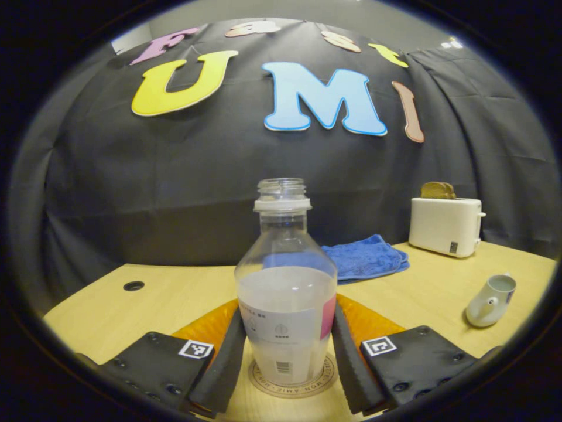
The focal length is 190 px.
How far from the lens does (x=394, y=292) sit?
24.5cm

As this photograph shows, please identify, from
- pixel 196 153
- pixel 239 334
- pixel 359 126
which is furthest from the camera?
pixel 359 126

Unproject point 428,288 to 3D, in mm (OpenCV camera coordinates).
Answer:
(256, 151, 223)

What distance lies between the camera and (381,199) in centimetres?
45.7

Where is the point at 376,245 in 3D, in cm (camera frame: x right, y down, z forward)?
(23.5, 9.6, 41.1)

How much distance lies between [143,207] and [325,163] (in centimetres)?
46.1

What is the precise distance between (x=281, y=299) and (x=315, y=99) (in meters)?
0.51

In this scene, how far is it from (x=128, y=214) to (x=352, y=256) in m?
0.55

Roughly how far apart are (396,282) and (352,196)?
0.850 feet

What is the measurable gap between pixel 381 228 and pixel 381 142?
27.7 centimetres

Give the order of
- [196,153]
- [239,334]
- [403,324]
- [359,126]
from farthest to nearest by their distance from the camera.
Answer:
[359,126]
[196,153]
[403,324]
[239,334]

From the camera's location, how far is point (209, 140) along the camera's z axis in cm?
38.0

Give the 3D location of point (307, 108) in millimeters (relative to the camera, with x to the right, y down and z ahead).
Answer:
(65, -292, 404)

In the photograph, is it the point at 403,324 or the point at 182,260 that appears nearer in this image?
the point at 403,324

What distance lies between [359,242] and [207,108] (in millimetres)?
553

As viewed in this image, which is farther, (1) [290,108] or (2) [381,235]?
(2) [381,235]

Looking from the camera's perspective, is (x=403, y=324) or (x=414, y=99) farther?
(x=414, y=99)

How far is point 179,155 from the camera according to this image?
371 millimetres

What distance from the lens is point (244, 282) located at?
0.08 metres

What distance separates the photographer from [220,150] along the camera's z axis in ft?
1.27

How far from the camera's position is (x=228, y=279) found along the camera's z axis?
36.7 centimetres

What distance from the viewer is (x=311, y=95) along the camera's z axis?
402 mm

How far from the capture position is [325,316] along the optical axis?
7.9 cm
